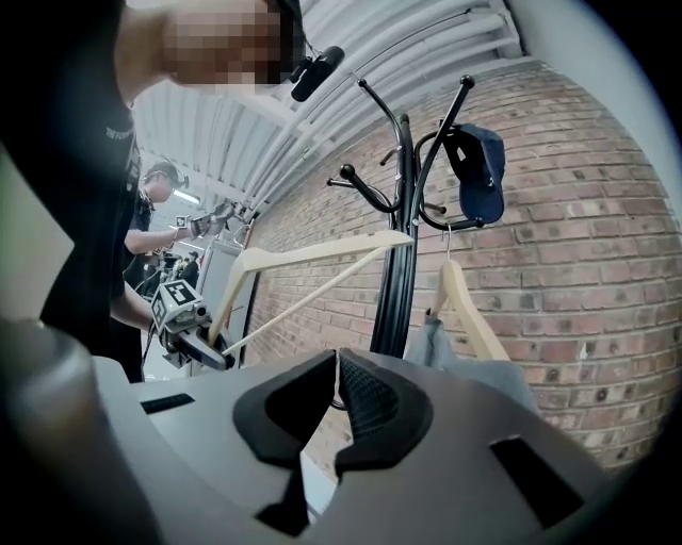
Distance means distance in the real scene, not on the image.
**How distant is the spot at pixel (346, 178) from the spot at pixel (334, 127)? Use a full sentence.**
Going straight from the spot at pixel (334, 127) to the spot at pixel (346, 178) covers 136.4 centimeters.

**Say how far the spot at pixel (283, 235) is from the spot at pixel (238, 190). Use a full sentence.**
distance from the spot at pixel (283, 235) to the spot at pixel (238, 190) is roughly 217.6 centimeters

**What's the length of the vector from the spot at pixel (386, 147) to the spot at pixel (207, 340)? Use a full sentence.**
From the spot at pixel (386, 147) to the spot at pixel (207, 340) it is 114.2 centimeters.

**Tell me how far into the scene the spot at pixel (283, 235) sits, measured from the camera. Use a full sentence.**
The spot at pixel (283, 235) sits 149.7 centimeters from the camera.

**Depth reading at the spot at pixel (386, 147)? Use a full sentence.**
Relative to the camera, the spot at pixel (386, 147) sits at a depth of 79.3 centimeters.

